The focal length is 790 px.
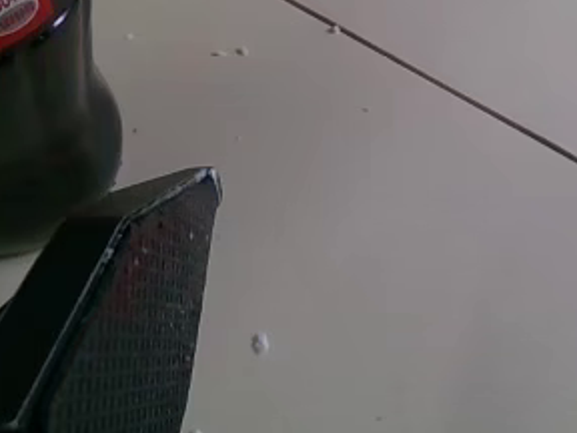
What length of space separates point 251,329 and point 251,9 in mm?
109

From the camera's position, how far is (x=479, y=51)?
256 millimetres

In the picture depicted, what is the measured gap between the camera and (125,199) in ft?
0.285

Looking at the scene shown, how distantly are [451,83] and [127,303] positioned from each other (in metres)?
0.194

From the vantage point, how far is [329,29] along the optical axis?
0.255 metres

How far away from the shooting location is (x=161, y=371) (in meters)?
0.083

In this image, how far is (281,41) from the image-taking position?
0.250 meters

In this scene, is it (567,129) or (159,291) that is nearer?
(159,291)

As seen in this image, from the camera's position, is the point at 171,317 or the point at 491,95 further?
the point at 491,95

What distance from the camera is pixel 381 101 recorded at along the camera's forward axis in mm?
243

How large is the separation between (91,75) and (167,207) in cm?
11.8

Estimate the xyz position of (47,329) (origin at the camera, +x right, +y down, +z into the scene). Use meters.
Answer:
(-0.019, 0.009, 0.067)

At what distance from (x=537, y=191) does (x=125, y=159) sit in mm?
121

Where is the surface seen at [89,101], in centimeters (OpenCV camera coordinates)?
(-4.8, -2.8, 19.7)

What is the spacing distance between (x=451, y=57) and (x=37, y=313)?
209 millimetres

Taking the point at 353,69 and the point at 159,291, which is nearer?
the point at 159,291

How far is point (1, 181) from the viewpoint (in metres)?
0.190

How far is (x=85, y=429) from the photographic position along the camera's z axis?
6.7cm

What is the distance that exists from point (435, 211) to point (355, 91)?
4.7 centimetres

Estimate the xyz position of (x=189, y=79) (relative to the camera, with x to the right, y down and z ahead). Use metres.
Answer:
(-0.029, -0.041, 0.239)

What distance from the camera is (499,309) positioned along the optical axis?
212mm
